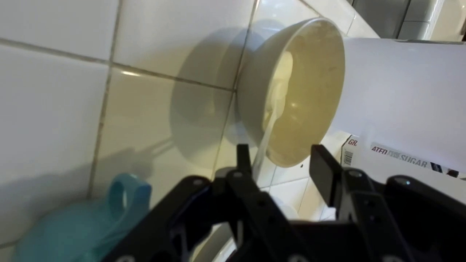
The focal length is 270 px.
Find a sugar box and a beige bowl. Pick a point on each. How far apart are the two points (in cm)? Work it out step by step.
Sugar box: at (393, 163), depth: about 25.7 cm
Beige bowl: at (255, 83), depth: about 19.4 cm
Difference across the image: about 15.3 cm
Depth difference = 25.7 - 19.4 = 6.3 cm
Total distance = sqrt(difference across the image^2 + depth difference^2) = sqrt(15.3^2 + 6.3^2) = 16.5 cm
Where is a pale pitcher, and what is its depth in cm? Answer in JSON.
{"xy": [72, 228], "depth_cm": 13.5}
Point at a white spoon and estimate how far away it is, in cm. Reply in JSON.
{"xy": [277, 103], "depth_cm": 26.8}
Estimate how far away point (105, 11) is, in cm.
15.0
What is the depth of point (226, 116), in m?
0.247
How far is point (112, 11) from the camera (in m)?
0.152
